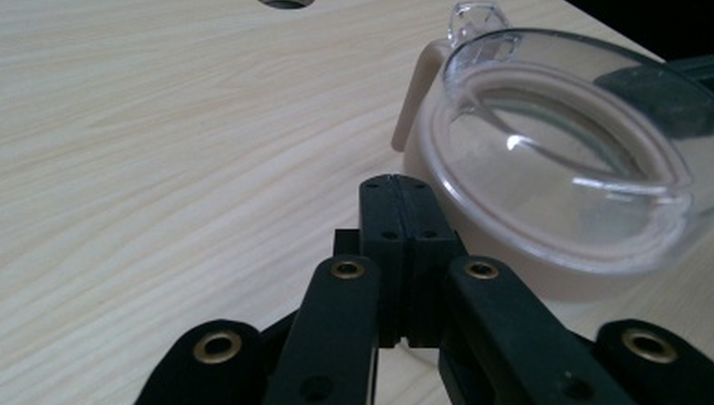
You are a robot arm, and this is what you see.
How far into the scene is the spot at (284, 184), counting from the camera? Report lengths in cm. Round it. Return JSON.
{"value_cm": 21}
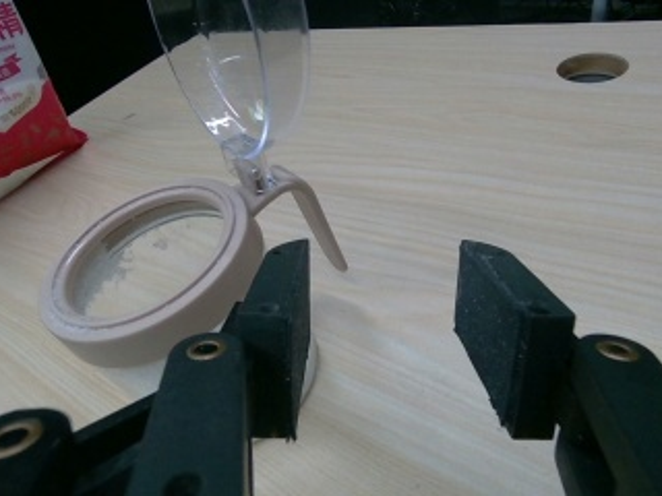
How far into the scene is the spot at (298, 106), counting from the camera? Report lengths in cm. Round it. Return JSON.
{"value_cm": 13}
